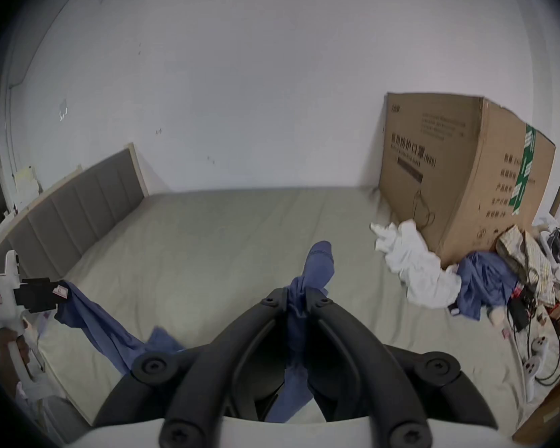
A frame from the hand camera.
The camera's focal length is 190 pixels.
**Is the point at <194, 164> more remote from the camera than the point at <458, 176>?**
Yes.

**Depth reading at the point at <193, 94>?**
The camera is 786 mm from the point at <193, 94>.

**Depth of the point at <228, 170> from the viewer?**
The depth is 1020 mm.

**How much is the distance from the point at <193, 94> to the point at <293, 140>?**
Around 600 mm, point to point.

